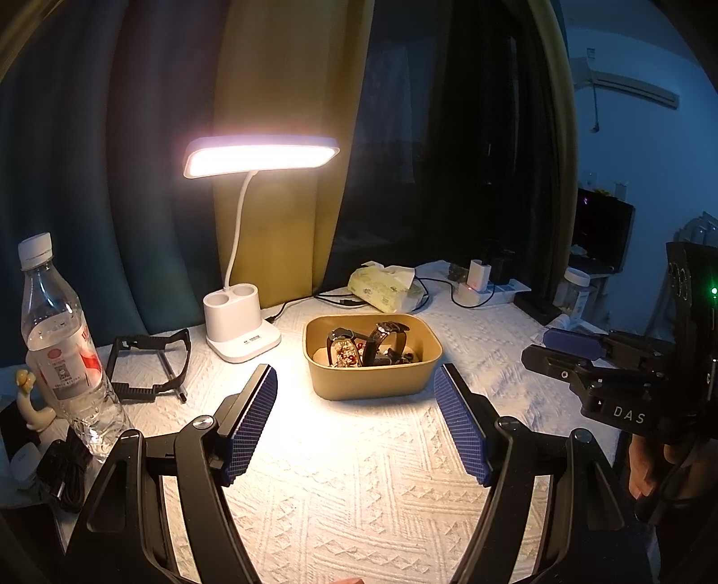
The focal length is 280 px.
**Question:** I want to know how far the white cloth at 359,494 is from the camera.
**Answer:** 19.7 centimeters

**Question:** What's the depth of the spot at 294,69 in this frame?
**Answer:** 30.3 centimeters

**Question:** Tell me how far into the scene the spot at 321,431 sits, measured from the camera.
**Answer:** 26.3 centimeters

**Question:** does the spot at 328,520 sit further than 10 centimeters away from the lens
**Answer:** yes

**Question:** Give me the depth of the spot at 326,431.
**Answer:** 26.4 centimeters

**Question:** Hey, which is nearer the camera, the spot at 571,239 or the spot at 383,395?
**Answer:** the spot at 383,395

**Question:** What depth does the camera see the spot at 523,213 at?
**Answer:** 94.2 centimeters

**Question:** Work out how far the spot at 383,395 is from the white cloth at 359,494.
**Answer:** 13.1 centimeters

